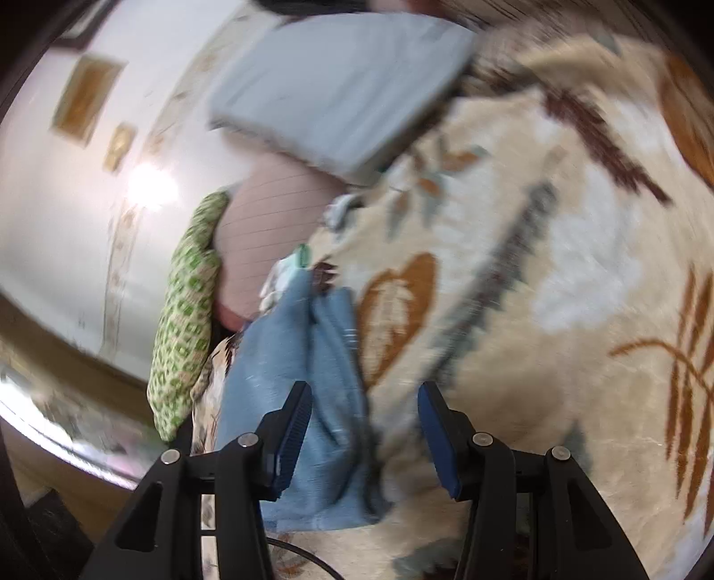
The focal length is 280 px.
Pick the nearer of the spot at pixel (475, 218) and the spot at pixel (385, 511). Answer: the spot at pixel (385, 511)
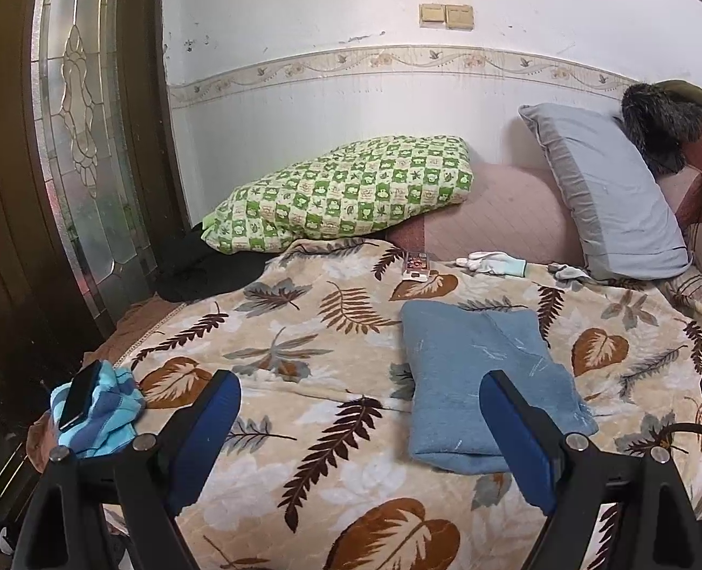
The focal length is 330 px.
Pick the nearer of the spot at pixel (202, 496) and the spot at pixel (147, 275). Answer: the spot at pixel (202, 496)
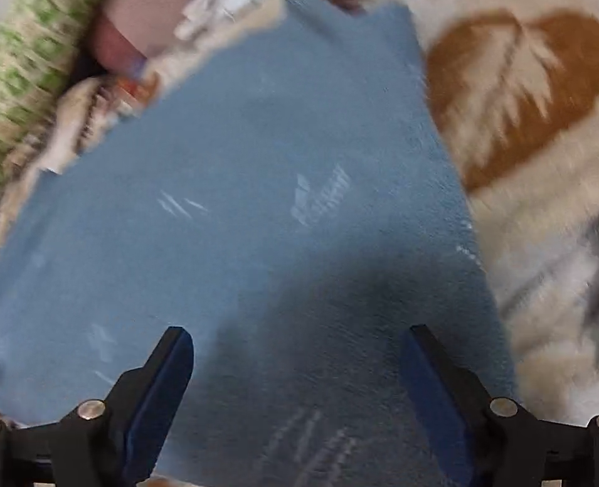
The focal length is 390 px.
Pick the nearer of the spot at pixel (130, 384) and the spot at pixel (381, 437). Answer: the spot at pixel (130, 384)
